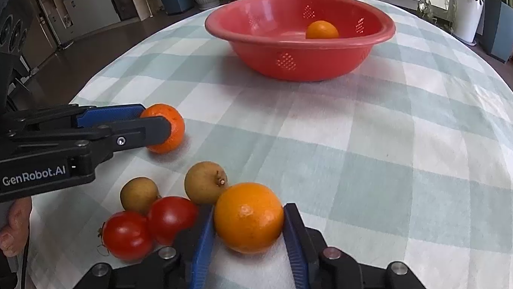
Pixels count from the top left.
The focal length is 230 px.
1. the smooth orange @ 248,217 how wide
Maybe 33 mm.
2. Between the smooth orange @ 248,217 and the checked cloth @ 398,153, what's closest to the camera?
the smooth orange
